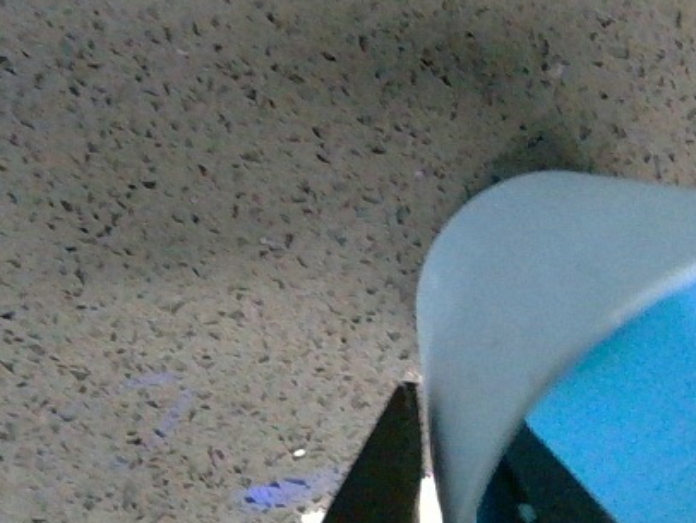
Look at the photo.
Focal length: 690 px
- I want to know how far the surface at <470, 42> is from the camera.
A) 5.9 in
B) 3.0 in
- A) 5.9 in
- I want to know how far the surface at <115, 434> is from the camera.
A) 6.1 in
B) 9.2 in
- A) 6.1 in
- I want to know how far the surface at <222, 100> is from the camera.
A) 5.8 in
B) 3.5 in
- A) 5.8 in
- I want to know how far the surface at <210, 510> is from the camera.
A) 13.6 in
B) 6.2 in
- B) 6.2 in
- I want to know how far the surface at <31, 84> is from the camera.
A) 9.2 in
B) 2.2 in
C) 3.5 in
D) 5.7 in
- D) 5.7 in
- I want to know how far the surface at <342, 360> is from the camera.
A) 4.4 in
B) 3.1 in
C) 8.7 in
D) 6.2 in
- D) 6.2 in
